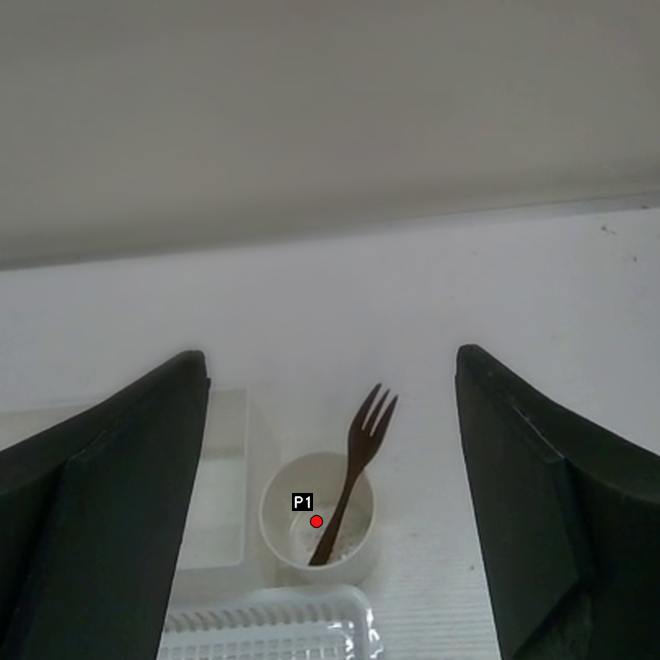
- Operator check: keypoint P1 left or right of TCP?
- Left.
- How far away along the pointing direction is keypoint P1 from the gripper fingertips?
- 8.9 centimeters.
